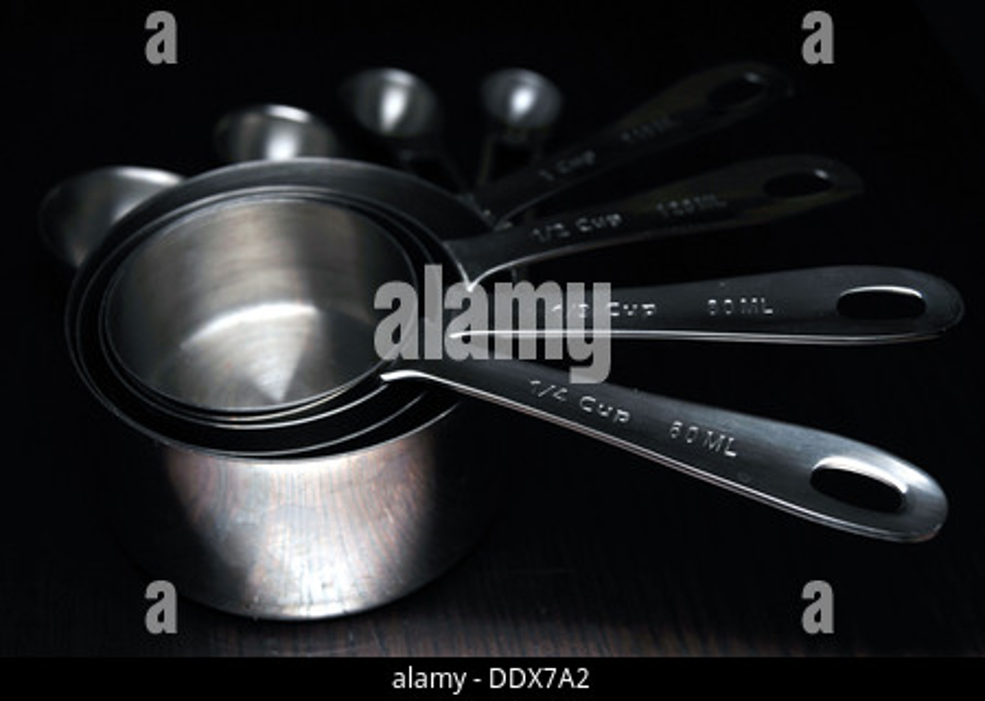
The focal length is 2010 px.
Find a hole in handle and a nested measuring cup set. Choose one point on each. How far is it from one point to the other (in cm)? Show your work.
Hole in handle: pixel (856, 485), depth ≈ 41.0 cm
Nested measuring cup set: pixel (403, 432), depth ≈ 37.8 cm
Gap across the image ≈ 9.2 cm
Depth gap = 41.0 - 37.8 = 3.2 cm
Total distance = √(gap across the image² + depth gap²) = √(9.2² + 3.2²) = 9.7 cm
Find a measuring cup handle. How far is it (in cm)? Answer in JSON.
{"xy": [712, 447], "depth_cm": 36.7}
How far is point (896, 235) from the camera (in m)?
0.483
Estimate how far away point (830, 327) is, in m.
0.385
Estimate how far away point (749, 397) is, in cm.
43.9
